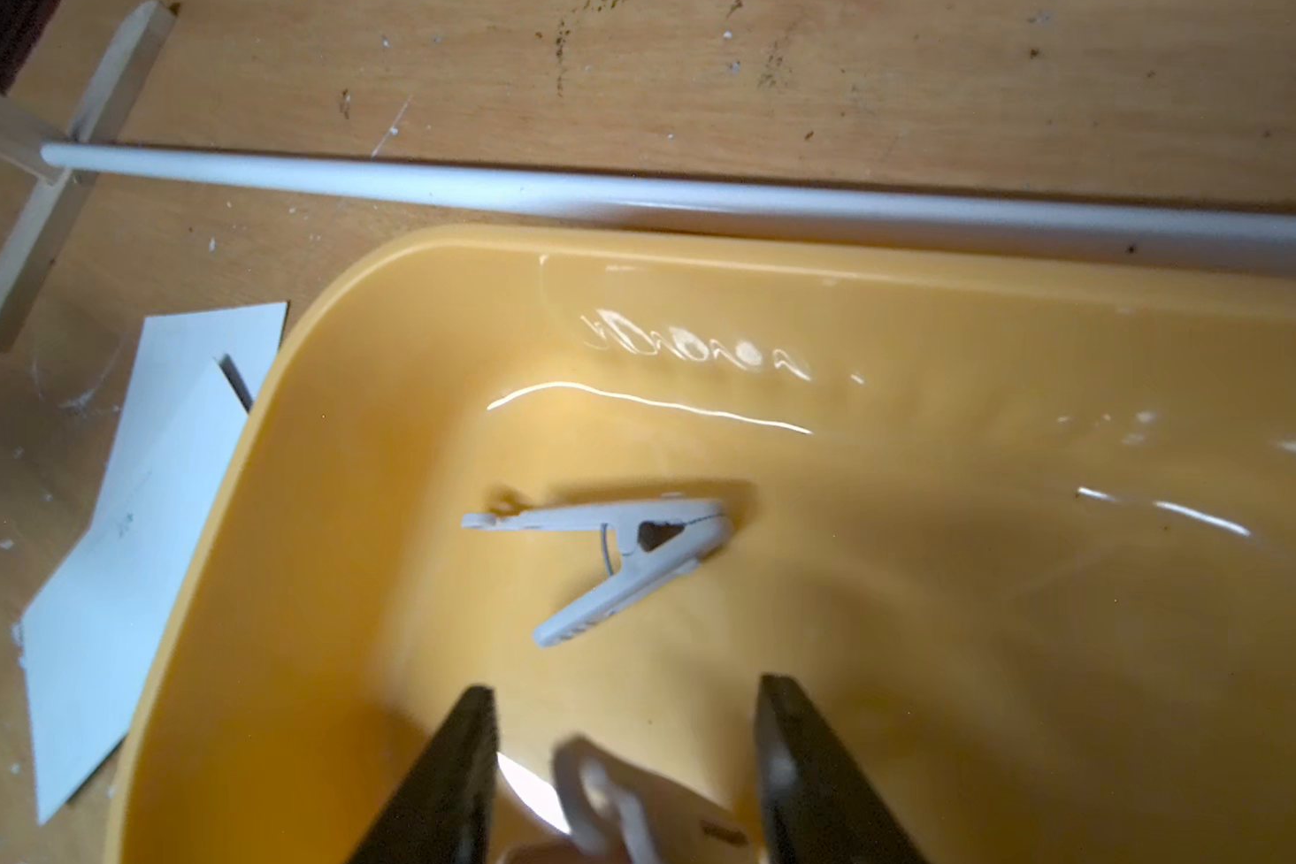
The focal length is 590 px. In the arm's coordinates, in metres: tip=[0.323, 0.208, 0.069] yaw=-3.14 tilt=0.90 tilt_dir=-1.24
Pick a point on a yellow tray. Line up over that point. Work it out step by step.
Yellow tray: at (1085, 563)
Where the gripper would land: (706, 685)
Offset right in the picture ≈ 0.082 m
Offset up in the picture ≈ 0.024 m
Picture right, in the arm's axes = (cos(yaw), sin(yaw)) = (cos(-3.14), sin(-3.14)) = (-1.000, -0.002)
Picture up, in the arm's axes = (-sin(yaw), cos(yaw)) = (0.002, -1.000)
Move = offset right * picture right + offset up * picture up = 0.082 * (-1.000, -0.002) + 0.024 * (0.002, -1.000) = (-0.082, -0.024) m
Target = tip + move = (0.323, 0.208) + (-0.082, -0.024) = (0.241, 0.184) m
Length of the move = sqrt((-0.082)^2 + (-0.024)^2) = 0.085 m
Lined up to begin with (within 0.02 m)? 0.085 >= 0.02, so no
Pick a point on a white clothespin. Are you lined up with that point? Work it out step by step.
White clothespin: at (672, 530)
Where the gripper would land: (706, 685)
Offset right in the picture ≈ -0.006 m
Offset up in the picture ≈ 0.034 m
Picture right, in the arm's axes = (cos(yaw), sin(yaw)) = (cos(-3.14), sin(-3.14)) = (-1.000, -0.002)
Picture up, in the arm's axes = (-sin(yaw), cos(yaw)) = (0.002, -1.000)
Move = offset right * picture right + offset up * picture up = -0.006 * (-1.000, -0.002) + 0.034 * (0.002, -1.000) = (0.006, -0.034) m
Target = tip + move = (0.323, 0.208) + (0.006, -0.034) = (0.329, 0.174) m
Length of the move = sqrt(0.006^2 + (-0.034)^2) = 0.035 m
Lined up (within 0.02 m)? 0.035 >= 0.02, so no
